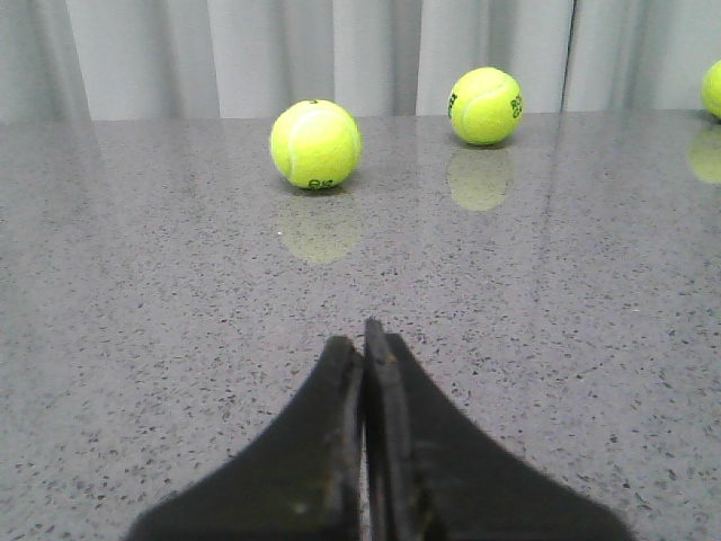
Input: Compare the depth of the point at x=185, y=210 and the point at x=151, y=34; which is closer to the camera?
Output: the point at x=185, y=210
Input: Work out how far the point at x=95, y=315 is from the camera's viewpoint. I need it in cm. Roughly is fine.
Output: around 29 centimeters
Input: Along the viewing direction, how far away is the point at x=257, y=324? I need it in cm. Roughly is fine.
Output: around 27 centimeters
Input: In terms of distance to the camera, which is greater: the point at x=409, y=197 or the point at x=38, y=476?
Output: the point at x=409, y=197
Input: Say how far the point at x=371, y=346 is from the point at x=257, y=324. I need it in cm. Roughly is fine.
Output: around 17 centimeters
